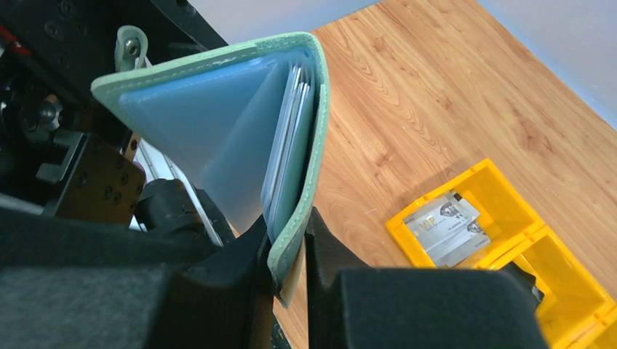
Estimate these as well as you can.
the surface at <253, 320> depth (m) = 0.072
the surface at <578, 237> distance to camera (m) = 0.505
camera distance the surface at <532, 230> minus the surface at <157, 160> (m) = -0.113
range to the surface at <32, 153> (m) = 0.118
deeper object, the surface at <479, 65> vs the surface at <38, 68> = surface at <479, 65>
